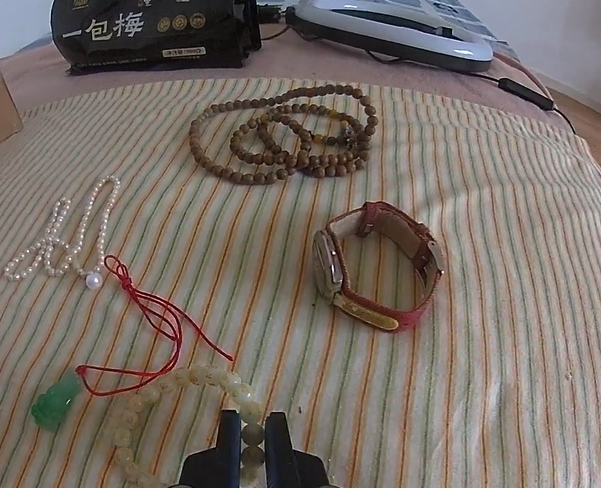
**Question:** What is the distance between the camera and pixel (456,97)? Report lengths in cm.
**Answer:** Approximately 32.5 cm

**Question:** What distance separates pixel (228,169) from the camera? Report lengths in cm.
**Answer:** Approximately 21.5 cm

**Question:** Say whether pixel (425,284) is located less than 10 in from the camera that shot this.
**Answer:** Yes

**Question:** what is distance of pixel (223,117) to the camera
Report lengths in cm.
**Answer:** Approximately 26.7 cm

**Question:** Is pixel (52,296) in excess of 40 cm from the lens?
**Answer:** No

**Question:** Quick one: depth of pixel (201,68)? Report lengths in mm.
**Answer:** Approximately 355 mm

